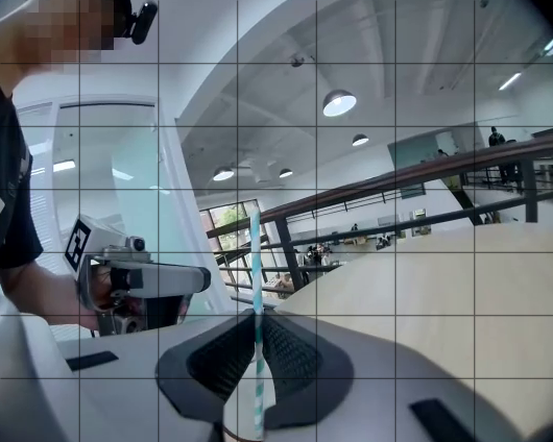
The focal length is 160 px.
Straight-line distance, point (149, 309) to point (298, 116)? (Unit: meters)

It comes to 5.30 meters.

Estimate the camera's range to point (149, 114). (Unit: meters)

1.08 meters, roughly.

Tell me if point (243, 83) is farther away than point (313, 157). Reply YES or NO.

NO.

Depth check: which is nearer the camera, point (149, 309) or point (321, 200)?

Point (149, 309) sits closer.

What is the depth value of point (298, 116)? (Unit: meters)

It's 4.26 meters away.

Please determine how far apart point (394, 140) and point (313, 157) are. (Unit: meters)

Around 3.20 meters, point to point.

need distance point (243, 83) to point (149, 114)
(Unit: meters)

Close to 2.38 meters.

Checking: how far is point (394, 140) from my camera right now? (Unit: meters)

4.87 meters from the camera.

